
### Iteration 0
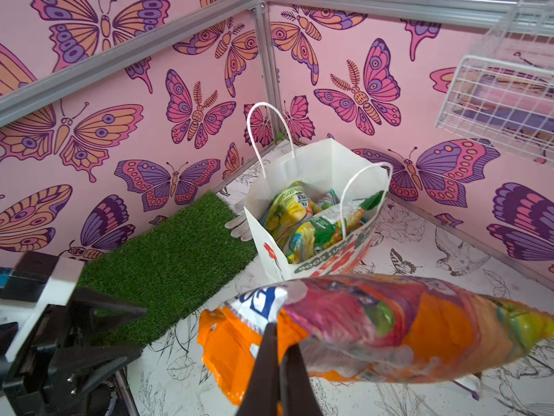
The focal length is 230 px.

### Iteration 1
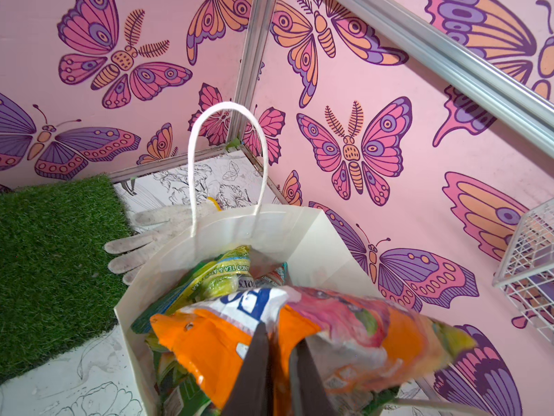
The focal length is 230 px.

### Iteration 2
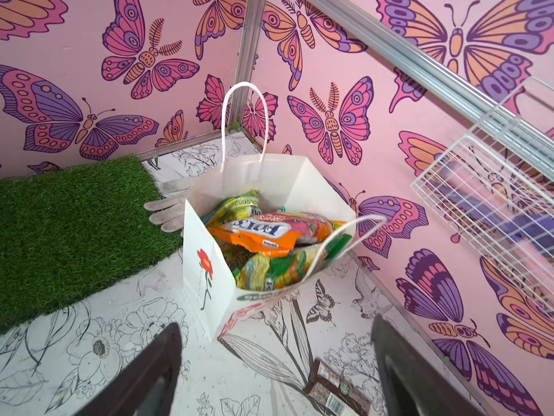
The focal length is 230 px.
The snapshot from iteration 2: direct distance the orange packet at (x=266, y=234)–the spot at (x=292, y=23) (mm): 497
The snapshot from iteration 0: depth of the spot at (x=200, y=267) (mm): 586
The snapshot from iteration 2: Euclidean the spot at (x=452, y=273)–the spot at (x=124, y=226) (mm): 678
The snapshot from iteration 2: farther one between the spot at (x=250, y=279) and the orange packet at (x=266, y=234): orange packet at (x=266, y=234)
